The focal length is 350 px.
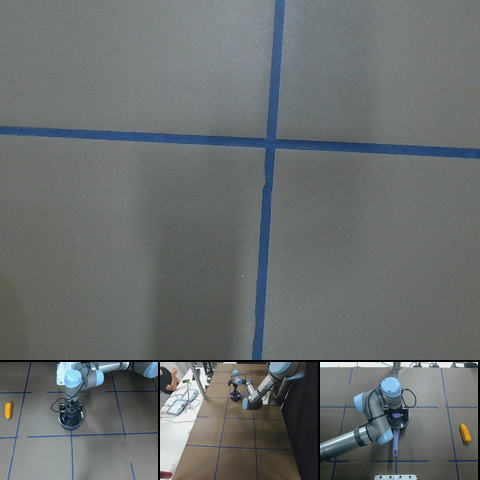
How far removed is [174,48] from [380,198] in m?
0.27

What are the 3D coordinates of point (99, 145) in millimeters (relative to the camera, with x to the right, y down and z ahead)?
(-157, -37, 384)

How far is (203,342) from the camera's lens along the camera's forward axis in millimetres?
363

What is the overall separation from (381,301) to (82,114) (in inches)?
14.76

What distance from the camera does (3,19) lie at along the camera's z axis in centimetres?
40.2

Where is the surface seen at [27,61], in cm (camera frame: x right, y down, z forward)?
(-24.5, -13.4, 39.6)

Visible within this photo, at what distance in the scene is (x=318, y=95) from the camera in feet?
1.19

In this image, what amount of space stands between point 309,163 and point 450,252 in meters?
0.17

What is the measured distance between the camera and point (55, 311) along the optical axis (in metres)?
0.38

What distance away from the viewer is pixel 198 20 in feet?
1.25

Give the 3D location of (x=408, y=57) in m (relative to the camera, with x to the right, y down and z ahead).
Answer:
(0.173, -0.126, 0.358)

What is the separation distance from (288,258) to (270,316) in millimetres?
63

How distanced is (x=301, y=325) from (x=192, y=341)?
0.373 ft

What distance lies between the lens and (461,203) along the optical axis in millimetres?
347

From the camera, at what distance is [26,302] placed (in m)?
0.38

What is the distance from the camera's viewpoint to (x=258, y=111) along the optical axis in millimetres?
369

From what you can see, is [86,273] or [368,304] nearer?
[368,304]

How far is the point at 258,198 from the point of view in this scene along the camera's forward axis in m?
0.36

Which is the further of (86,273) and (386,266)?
(86,273)

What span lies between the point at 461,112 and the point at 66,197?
1.399ft
